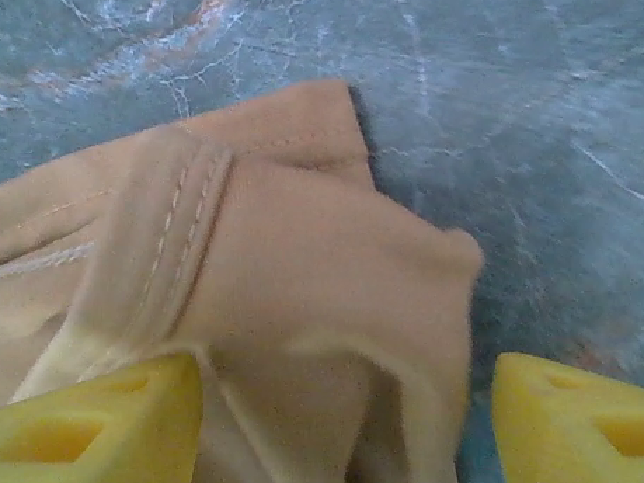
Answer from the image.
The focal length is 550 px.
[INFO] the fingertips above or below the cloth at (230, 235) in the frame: Below.
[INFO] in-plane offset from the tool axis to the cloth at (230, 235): Left by 0.020 m; up by 0.020 m.
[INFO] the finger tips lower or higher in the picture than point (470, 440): Higher.
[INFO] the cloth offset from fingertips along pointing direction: 0.014 m.
